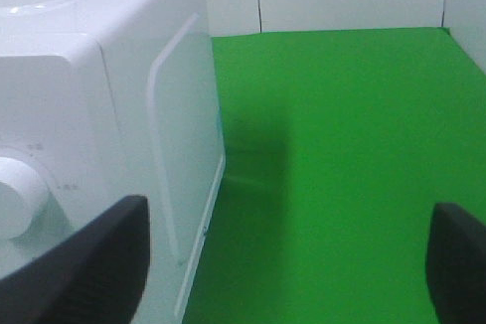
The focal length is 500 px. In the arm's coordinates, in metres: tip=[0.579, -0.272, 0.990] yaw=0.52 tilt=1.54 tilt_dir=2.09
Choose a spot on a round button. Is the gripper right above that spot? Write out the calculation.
Round button: at (11, 192)
Where the gripper would land: below the image
Error right in the image ≈ -0.129 m
Error up in the image ≈ 0.101 m
Image right, in the arm's axes = (cos(yaw), sin(yaw)) = (cos(0.52), sin(0.52)) = (0.868, 0.497)
Image up, in the arm's axes = (-sin(yaw), cos(yaw)) = (-0.497, 0.868)
Move = error right * image right + error up * image up = -0.129 * (0.868, 0.497) + 0.101 * (-0.497, 0.868) = (-0.162, 0.024) m
Goal = tip + move = (0.579, -0.272) + (-0.162, 0.024) = (0.417, -0.248) m
Length of the move = sqrt((-0.162)^2 + 0.024^2) = 0.164 m
Lined up (within 0.02 m)? 0.164 >= 0.02, so no
